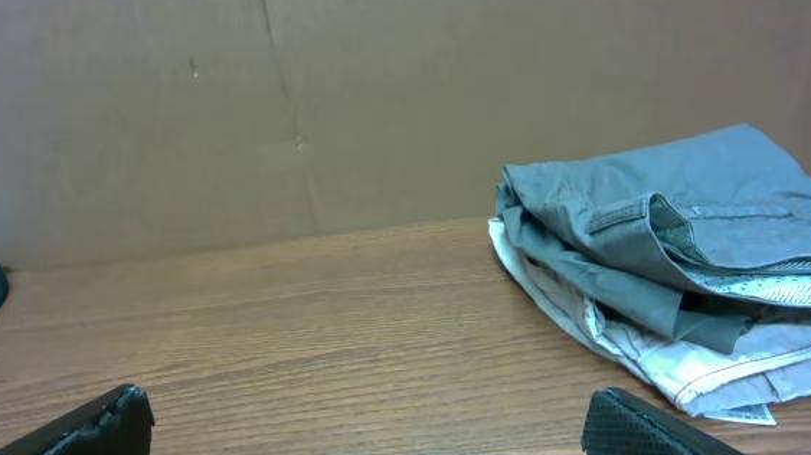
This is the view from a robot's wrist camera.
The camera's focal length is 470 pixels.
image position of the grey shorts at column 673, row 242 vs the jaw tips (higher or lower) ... higher
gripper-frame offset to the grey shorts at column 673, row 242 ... 196mm right, 55mm down, 201mm forward
